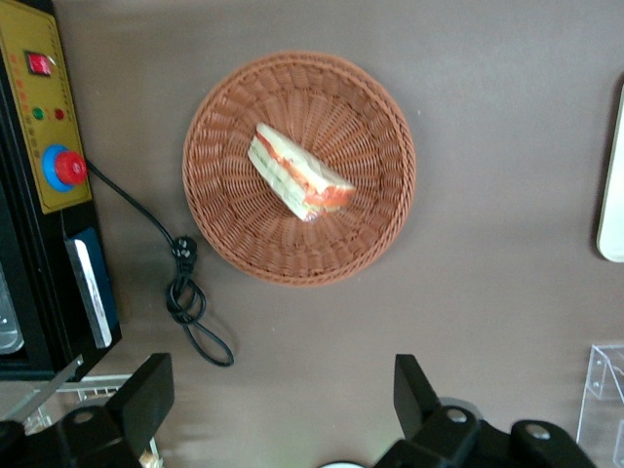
Work out how much the end effector should move sideways and vertically to point at the red button.
left: 296 mm, up: 91 mm
Which way should I jog the tool to line it up with the round reddish-brown wicker basket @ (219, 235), left or right?
left
Moving forward 800 mm along where it's aimed, does the hand stay short of the round reddish-brown wicker basket? Reply YES or NO.
NO
With a tolerance of 36 mm, is the gripper pointed at the sandwich? Reply YES or NO.
NO
How much reach is still needed along the approach axis to get level with the sandwich?
273 mm
